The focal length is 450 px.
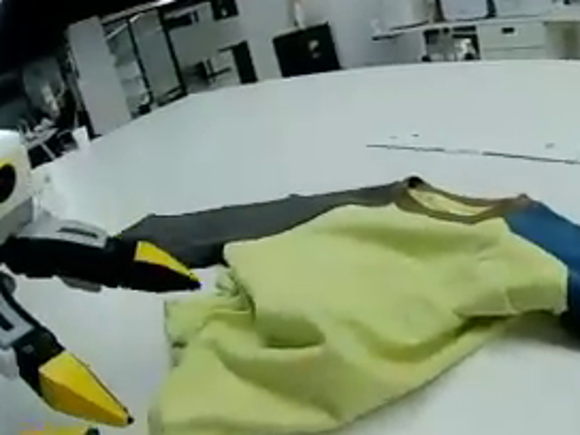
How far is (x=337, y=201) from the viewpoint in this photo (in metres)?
0.482

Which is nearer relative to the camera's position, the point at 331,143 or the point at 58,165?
the point at 331,143

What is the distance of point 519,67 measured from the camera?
2.912ft

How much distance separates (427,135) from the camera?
601 millimetres

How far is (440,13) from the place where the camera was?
2.338m

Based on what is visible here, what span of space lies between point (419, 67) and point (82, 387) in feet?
3.829

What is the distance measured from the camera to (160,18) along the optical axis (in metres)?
5.767

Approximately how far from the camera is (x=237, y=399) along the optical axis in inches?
9.18

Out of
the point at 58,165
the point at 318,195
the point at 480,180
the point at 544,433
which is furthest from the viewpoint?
the point at 58,165

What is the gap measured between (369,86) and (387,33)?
178.3 centimetres

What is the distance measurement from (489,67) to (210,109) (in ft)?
2.788

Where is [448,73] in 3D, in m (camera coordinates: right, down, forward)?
(0.366, -0.343, 0.977)

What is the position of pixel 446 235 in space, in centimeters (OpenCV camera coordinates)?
(10.7, 1.2, 29.7)

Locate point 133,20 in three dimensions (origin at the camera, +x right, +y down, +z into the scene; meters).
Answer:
(-2.240, -2.722, 5.587)

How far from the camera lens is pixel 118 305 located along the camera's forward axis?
418 millimetres

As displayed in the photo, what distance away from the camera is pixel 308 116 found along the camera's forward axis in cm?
91.6

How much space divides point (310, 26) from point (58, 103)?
397.4 centimetres

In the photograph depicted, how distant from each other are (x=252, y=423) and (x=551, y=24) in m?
2.463

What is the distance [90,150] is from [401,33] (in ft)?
6.276

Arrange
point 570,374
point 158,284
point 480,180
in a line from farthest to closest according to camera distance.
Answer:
point 480,180, point 158,284, point 570,374

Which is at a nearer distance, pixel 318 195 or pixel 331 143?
pixel 318 195

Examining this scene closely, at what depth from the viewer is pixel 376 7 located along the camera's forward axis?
9.171ft

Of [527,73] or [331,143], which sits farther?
[527,73]
